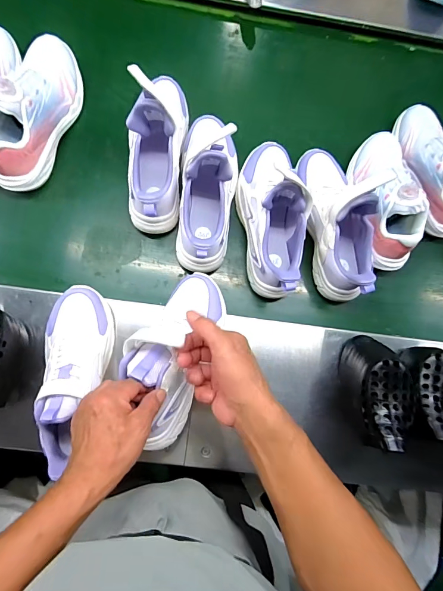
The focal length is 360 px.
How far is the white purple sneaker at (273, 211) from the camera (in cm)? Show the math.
Opposite edges: (273, 141), (273, 299)
Physical span parallel to the image plane ≈ 24.6 cm
Span in the image = 299 - 141 = 158 px
Distance = focal length × physical span / span in the image = 360 × 24.6 / 158 = 56.1 cm
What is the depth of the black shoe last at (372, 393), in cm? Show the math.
Opposite edges: (348, 339), (402, 452)
Physical span parallel to the image plane ≈ 17.8 cm
Span in the image = √((402 - 348)² + (452 - 339)²) = 125 px
Distance = focal length × physical span / span in the image = 360 × 17.8 / 125 = 51.3 cm
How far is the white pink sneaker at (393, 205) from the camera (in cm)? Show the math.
Opposite edges: (370, 136), (408, 259)
Physical span parallel to the image plane ≈ 21.4 cm
Span in the image = √((408 - 370)² + (259 - 136)²) = 129 px
Distance = focal length × physical span / span in the image = 360 × 21.4 / 129 = 59.7 cm
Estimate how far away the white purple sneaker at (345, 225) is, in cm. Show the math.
Opposite edges: (327, 152), (327, 300)
Physical span parallel to the image plane ≈ 23.1 cm
Span in the image = 300 - 152 = 148 px
Distance = focal length × physical span / span in the image = 360 × 23.1 / 148 = 56.2 cm
